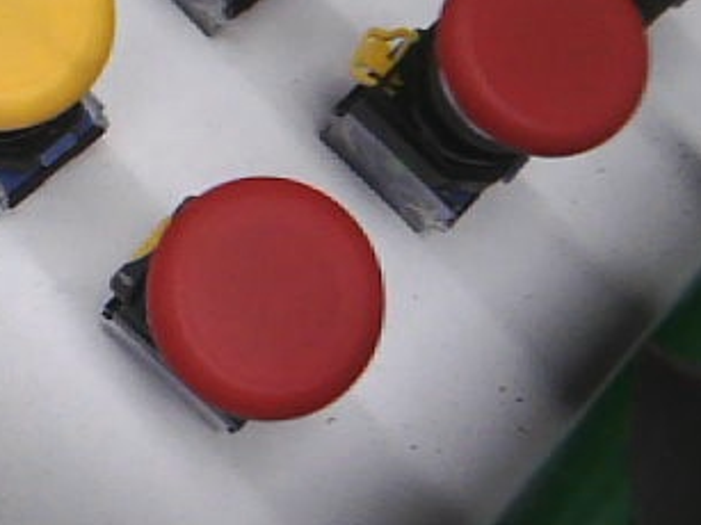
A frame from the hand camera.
Question: What's the depth of pixel <60, 396> in this frame? Answer in cm. Roughly is fine.
Answer: 24cm

Question: Calculate the distance from pixel <464, 354> to pixel <174, 128>. Answer in cm. Roughly is fine.
Answer: 8cm

Question: Depth to pixel <174, 128>, please. Answer in cm. Roughly is fine.
Answer: 25cm

